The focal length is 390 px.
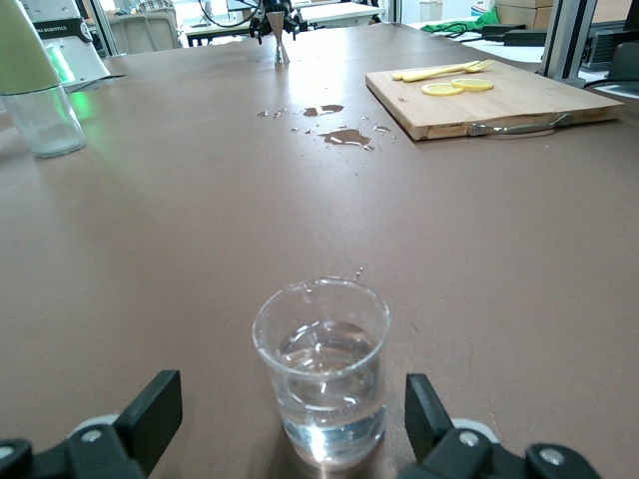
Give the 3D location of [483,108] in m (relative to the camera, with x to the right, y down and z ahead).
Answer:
(0.194, -0.160, 0.461)

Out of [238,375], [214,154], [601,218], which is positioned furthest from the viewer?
[214,154]

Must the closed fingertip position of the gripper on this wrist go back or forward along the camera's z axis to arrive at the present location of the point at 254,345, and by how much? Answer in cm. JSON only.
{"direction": "forward", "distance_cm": 4.2}

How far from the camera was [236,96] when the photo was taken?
72.0 centimetres

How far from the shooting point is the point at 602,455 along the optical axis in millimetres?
144

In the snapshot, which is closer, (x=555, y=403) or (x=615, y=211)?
(x=555, y=403)

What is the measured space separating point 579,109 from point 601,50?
0.321m

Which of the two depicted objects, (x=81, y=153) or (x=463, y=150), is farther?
(x=81, y=153)

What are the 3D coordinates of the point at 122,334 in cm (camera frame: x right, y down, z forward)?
(-11.5, 5.4, 22.2)

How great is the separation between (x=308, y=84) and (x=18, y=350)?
2.183 ft

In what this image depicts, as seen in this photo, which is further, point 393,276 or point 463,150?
point 463,150

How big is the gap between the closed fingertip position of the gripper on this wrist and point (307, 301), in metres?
0.040

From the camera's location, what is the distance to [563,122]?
43.0 centimetres

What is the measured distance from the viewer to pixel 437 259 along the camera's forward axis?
253 millimetres

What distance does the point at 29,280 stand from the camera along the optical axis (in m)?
0.278

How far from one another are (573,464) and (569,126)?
0.446 meters

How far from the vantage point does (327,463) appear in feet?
0.489

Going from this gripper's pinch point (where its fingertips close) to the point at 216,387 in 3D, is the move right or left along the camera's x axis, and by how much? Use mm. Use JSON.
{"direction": "left", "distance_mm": 40}

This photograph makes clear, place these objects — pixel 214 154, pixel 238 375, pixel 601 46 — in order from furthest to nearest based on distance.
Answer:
pixel 601 46, pixel 214 154, pixel 238 375

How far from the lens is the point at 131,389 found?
0.624ft

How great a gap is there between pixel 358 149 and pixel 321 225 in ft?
0.534

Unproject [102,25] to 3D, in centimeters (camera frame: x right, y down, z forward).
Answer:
(-87.0, -85.7, 151.6)

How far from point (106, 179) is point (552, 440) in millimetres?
463

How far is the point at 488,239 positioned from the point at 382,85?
0.419 meters

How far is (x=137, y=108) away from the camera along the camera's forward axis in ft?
2.358

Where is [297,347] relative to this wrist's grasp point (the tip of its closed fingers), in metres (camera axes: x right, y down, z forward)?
(-0.001, -0.010, 0.016)

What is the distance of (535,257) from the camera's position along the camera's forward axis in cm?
24.5
